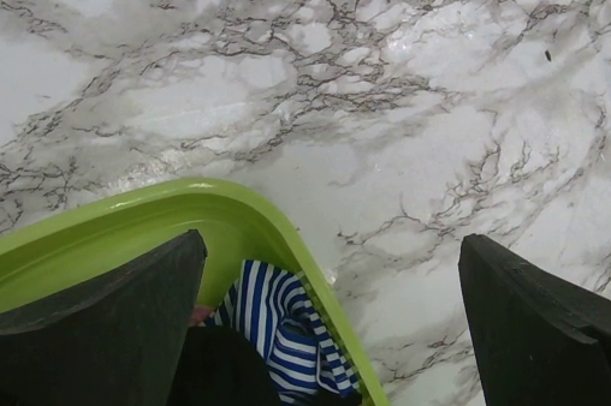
Q1. Estimate the distance between the fingertips and the striped cloth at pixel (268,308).
1) 6.7 inches
2) 20.0 inches
3) 13.9 inches
4) 9.6 inches
A1. 1)

